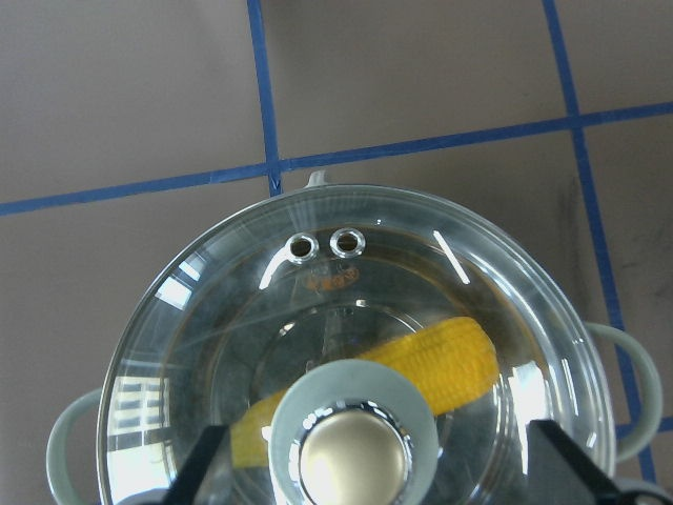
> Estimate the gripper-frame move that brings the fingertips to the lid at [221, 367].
Left: 83 millimetres; down: 23 millimetres; forward: 131 millimetres
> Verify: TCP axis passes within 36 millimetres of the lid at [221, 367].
No
